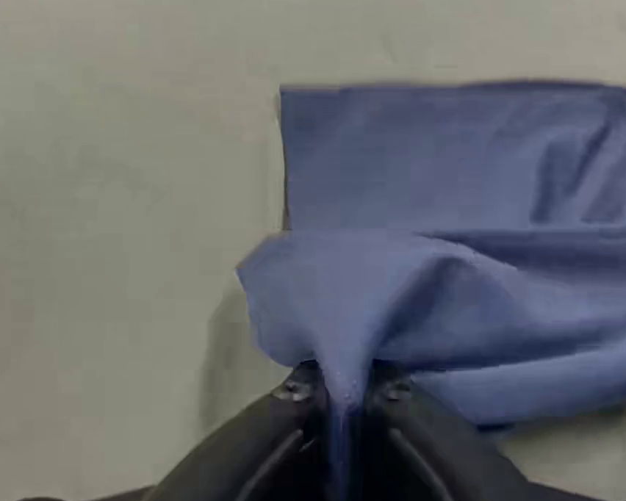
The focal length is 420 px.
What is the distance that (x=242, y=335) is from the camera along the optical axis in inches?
9.06

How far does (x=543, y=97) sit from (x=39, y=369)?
1.451 feet

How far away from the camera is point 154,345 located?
22.9 centimetres

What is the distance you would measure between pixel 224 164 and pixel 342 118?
98 mm

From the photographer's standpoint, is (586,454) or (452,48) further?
(452,48)

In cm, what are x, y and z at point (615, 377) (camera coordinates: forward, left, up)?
(18.0, -15.8, -7.5)

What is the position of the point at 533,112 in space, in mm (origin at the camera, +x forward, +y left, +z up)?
(308, -188, 113)

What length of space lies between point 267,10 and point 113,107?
0.229 m

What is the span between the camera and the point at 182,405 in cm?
21.0

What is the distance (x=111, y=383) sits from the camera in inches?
8.58

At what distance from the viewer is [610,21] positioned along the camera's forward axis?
433mm

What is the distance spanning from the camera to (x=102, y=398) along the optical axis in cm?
21.3

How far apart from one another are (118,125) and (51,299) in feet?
0.563

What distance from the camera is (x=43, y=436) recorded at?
7.86 inches

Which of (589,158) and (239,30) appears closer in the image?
(589,158)

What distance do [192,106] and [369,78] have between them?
16.2 cm

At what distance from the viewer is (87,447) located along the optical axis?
198mm

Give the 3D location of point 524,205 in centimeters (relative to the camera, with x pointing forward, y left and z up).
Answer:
(25.9, -14.4, 2.7)

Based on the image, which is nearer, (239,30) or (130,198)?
(130,198)

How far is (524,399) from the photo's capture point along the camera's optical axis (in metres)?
0.163

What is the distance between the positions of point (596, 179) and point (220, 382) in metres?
0.294

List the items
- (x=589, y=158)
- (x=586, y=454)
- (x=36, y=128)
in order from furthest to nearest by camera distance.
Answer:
(x=36, y=128)
(x=589, y=158)
(x=586, y=454)

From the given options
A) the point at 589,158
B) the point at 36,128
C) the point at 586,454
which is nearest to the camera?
the point at 586,454
